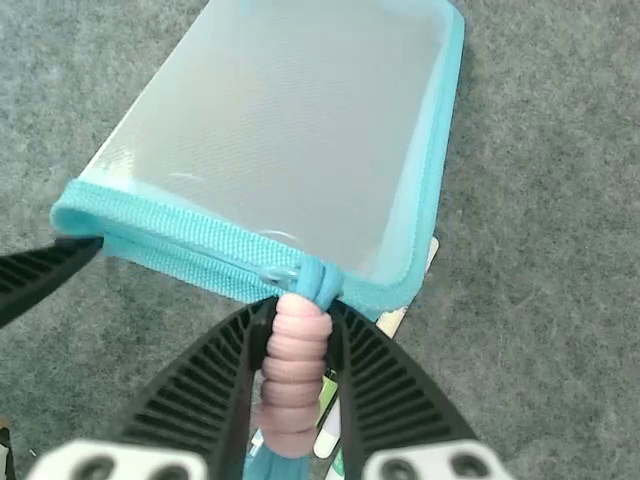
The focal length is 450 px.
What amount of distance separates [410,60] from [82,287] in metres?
0.225

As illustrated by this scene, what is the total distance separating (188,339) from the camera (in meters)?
0.263

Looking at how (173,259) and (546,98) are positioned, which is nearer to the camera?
(173,259)

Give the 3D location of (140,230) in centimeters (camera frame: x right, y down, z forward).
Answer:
(-6.1, -0.3, 14.7)

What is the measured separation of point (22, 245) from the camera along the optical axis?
0.259m

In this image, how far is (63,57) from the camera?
26.3 cm

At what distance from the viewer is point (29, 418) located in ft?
0.845

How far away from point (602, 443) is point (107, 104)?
0.357 meters

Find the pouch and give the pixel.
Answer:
(291, 131)

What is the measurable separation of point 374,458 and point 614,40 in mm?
313

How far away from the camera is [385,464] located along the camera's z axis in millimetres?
75

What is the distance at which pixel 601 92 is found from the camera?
28.0 centimetres

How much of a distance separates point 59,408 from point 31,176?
134 millimetres

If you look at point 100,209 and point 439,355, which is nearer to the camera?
point 100,209

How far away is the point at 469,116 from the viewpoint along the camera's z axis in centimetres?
27.5

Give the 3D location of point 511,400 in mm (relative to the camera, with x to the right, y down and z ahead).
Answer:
(109, 95, 270)

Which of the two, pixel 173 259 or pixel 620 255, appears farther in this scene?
pixel 620 255

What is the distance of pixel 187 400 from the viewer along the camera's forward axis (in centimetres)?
8.7
